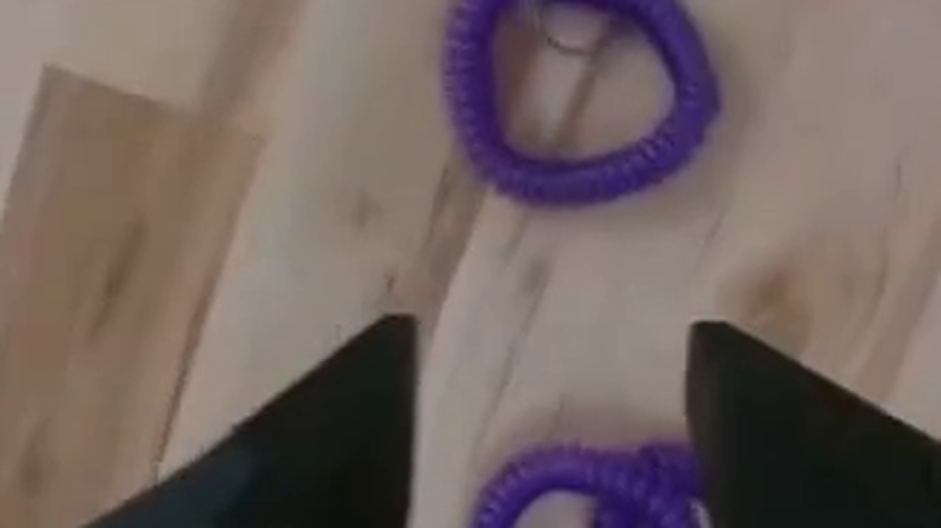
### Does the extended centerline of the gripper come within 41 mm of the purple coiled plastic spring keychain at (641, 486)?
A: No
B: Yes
A

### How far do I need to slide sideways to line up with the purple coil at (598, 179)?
right 11 mm

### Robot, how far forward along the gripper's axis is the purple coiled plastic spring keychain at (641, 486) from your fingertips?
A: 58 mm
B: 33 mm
A

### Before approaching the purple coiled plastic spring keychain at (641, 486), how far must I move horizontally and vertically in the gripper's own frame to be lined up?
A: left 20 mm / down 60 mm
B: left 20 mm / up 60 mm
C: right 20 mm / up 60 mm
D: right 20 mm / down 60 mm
D

